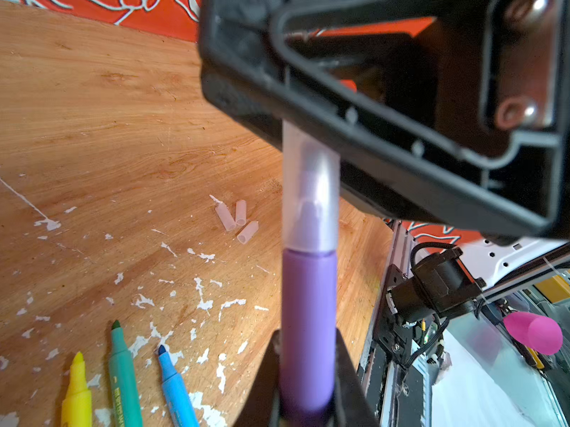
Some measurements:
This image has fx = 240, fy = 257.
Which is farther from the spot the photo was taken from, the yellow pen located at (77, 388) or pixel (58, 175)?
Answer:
That would be pixel (58, 175).
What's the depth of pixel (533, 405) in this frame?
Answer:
50.1 cm, roughly.
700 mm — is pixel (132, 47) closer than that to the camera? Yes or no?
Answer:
Yes
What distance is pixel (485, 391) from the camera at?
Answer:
Roughly 44.1 cm.
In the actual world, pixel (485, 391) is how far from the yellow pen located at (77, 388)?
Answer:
About 62.1 cm.
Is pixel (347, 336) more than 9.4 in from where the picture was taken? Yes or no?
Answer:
Yes
